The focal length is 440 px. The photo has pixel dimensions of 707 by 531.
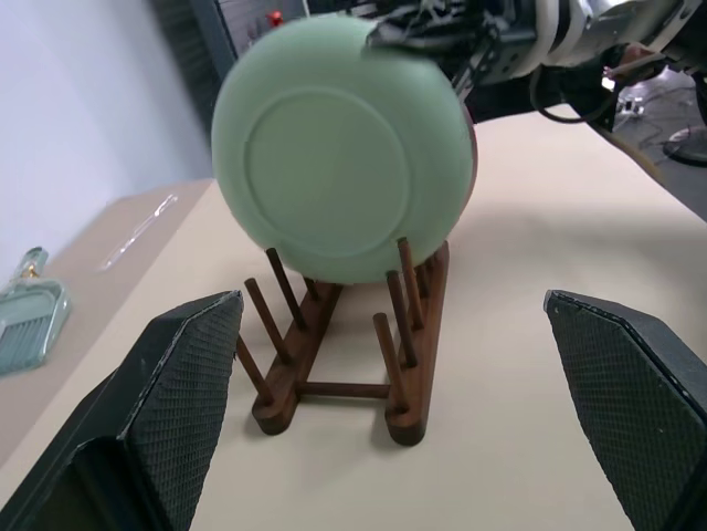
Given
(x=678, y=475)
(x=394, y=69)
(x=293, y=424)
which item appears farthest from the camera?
(x=293, y=424)

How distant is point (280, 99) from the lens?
26.0cm

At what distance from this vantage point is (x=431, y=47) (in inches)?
10.02

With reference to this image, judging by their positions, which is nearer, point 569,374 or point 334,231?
point 569,374

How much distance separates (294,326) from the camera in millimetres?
354

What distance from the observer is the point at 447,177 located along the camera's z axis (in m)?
0.267

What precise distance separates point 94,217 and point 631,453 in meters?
0.826

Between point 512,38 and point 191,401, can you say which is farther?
point 512,38

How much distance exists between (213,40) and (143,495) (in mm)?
1093

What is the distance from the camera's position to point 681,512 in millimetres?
62

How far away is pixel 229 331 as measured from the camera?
0.094m

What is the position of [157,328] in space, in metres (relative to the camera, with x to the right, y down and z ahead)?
(-0.034, 0.010, 0.075)

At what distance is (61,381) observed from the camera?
40.0 centimetres

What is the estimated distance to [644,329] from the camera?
0.242ft

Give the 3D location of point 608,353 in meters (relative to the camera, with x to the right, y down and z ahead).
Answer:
(0.046, 0.015, 0.078)

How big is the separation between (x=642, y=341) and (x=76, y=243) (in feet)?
2.479

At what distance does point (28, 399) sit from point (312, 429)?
0.284 m

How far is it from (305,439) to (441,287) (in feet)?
0.533

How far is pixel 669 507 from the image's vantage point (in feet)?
0.207

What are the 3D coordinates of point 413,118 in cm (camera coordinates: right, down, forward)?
(3.6, -8.7, 24.9)

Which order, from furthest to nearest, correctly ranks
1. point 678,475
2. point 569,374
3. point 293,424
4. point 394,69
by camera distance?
point 293,424, point 394,69, point 569,374, point 678,475

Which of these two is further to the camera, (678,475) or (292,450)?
(292,450)
